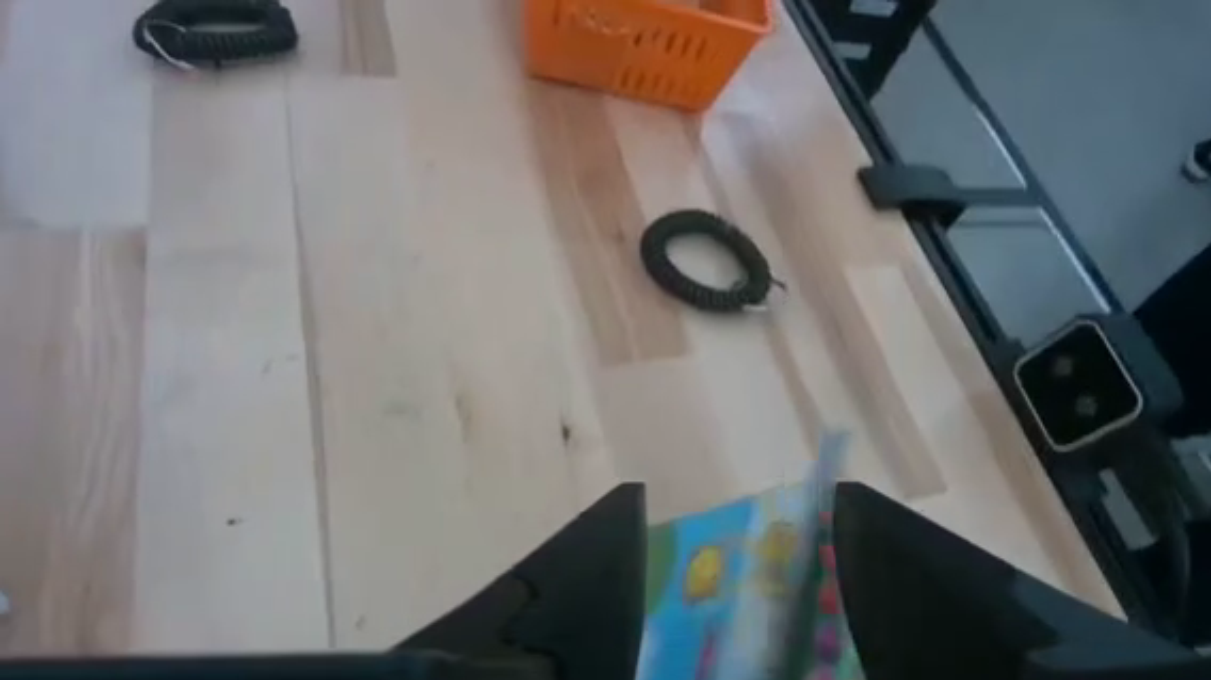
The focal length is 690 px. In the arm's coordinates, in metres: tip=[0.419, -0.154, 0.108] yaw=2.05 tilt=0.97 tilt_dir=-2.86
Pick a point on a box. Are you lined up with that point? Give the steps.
Box: at (757, 627)
Spot straight below the gripper: (705, 564)
Error right in the image ≈ 0.005 m
Error up in the image ≈ -0.015 m
Image right, in the arm's axes = (cos(yaw), sin(yaw)) = (cos(2.05), sin(2.05)) = (-0.461, 0.887)
Image up, in the arm's axes = (-sin(yaw), cos(yaw)) = (-0.887, -0.461)
Move = error right × image right + error up × image up = 0.005 × (-0.461, 0.887) + (-0.015) × (-0.887, -0.461) = (0.011, 0.011) m
Goal = tip + move = (0.419, -0.154) + (0.011, 0.011) = (0.430, -0.143) m
Distance to move = √(0.011² + 0.011²) = 0.016 m
Lined up (within 0.02 m)? 0.016 < 0.02, so yes
